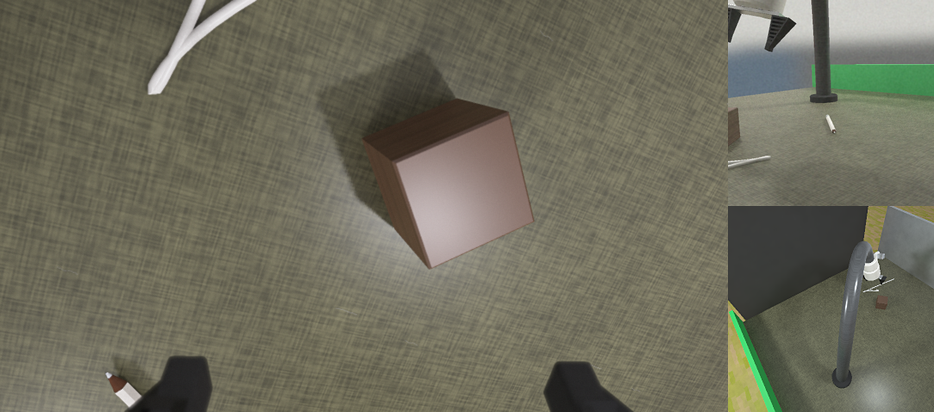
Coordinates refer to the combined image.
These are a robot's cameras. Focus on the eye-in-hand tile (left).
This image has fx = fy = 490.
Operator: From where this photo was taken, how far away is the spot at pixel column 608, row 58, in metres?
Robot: 0.284
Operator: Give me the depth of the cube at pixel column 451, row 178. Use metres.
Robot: 0.220
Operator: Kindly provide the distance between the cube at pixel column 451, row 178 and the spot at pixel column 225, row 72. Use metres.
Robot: 0.119
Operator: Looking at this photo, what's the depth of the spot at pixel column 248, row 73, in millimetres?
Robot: 239
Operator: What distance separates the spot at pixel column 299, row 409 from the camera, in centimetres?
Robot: 30.7
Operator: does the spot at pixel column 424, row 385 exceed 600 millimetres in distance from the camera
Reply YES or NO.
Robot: NO
